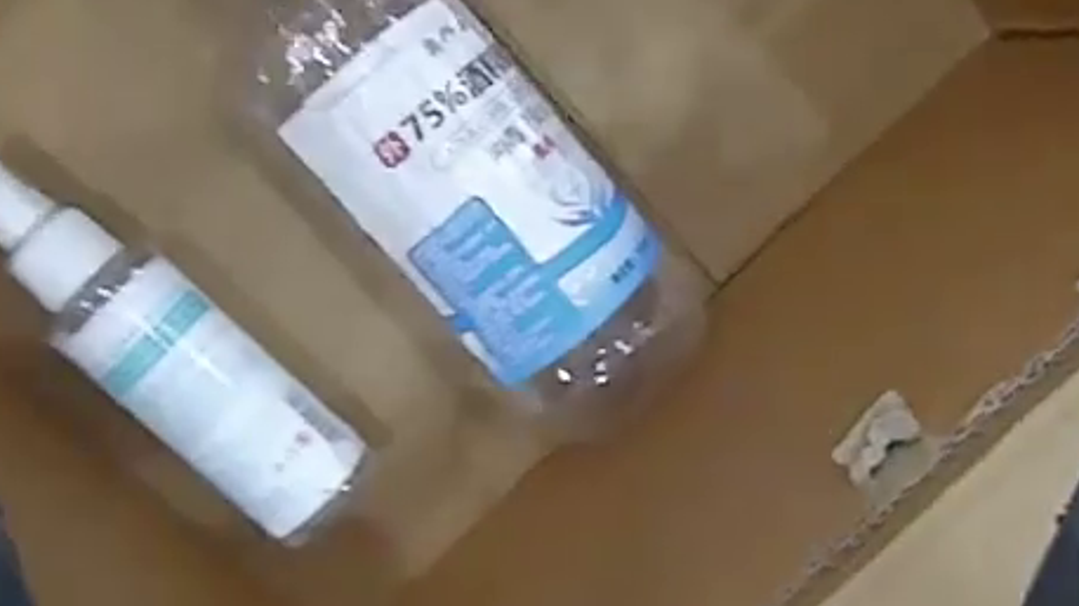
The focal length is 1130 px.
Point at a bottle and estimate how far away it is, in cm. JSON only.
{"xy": [144, 331], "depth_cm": 31.1}
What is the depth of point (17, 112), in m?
0.323
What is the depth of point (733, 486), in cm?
26.0
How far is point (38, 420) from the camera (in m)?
0.336
